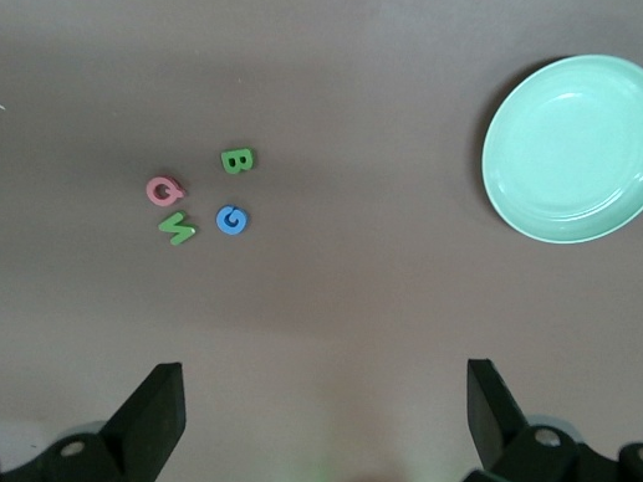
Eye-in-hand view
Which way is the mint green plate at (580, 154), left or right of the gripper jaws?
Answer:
It's right for the mint green plate at (580, 154).
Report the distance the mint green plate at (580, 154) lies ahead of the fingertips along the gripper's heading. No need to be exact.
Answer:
About 35 cm along the axis.
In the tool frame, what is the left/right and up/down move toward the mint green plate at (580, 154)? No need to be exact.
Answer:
It's 25 cm right and 6 cm up in the gripper's frame.
